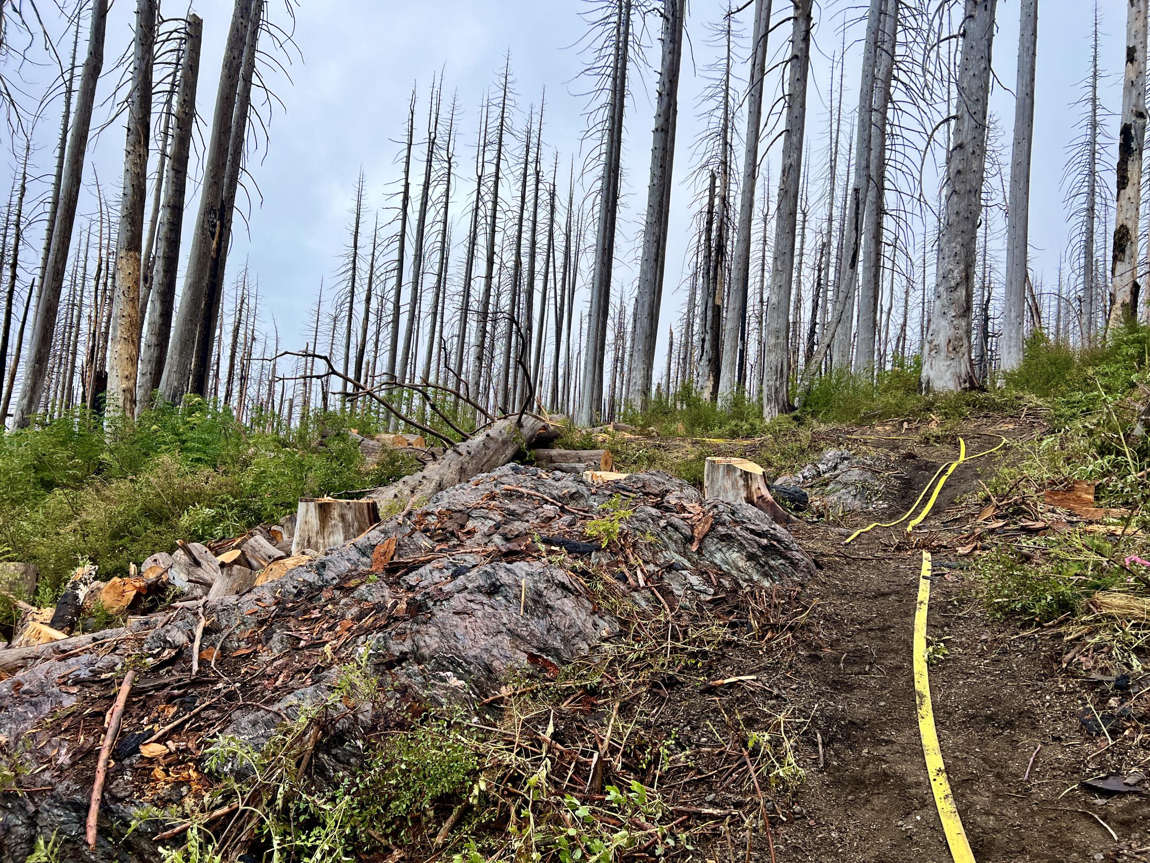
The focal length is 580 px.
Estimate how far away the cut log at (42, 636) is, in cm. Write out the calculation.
Endpoints: (13, 641), (67, 636)
Actual size ~ 38.1 cm
Size in pixels = sqrt((67 - 13)**2 + (641 - 636)**2) = 54 px
Distance = focal length * actual size / size in pixels = 580 * 38.1 / 54 = 409.2 cm
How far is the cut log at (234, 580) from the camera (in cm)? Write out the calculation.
Endpoints: (210, 589), (256, 577)
Actual size ~ 35.8 cm
Size in pixels = sqrt((256 - 210)**2 + (589 - 577)**2) = 48 px
Distance = focal length * actual size / size in pixels = 580 * 35.8 / 48 = 432.6 cm
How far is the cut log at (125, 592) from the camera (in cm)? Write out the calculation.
Endpoints: (103, 608), (142, 577)
Actual size ~ 36.5 cm
Size in pixels = sqrt((142 - 103)**2 + (608 - 577)**2) = 50 px
Distance = focal length * actual size / size in pixels = 580 * 36.5 / 50 = 423.4 cm
